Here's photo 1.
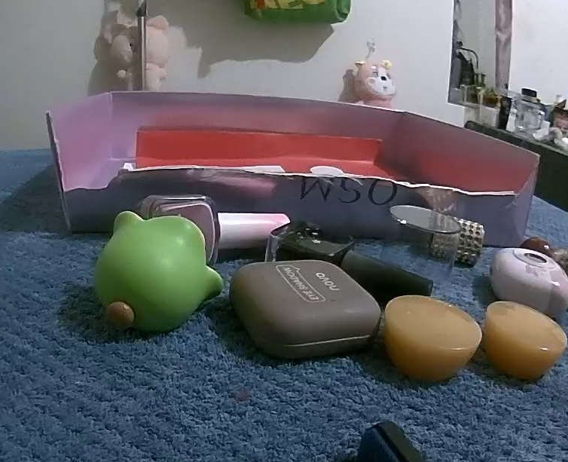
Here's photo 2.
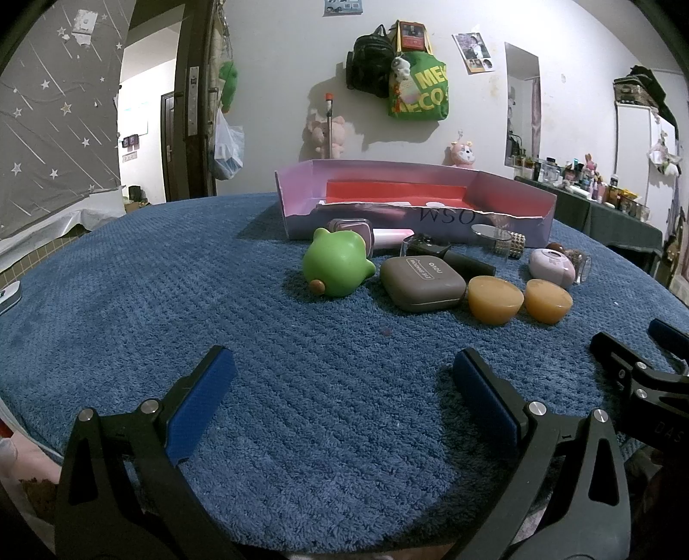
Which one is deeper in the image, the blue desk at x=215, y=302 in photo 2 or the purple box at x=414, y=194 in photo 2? the purple box
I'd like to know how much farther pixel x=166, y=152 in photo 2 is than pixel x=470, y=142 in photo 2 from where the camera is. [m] 1.911 m
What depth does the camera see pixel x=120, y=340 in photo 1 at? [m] 0.150 m
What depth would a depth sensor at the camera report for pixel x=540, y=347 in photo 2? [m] 0.116 m
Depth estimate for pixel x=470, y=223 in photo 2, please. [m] 0.241 m
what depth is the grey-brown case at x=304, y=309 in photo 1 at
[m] 0.153 m
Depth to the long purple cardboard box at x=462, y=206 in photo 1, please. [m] 0.284 m
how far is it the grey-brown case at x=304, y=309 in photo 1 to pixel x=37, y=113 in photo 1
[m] 1.456 m
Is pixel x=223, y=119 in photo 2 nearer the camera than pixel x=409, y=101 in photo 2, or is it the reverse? pixel x=223, y=119 in photo 2
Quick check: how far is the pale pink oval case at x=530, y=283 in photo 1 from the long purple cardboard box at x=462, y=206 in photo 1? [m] 0.089 m
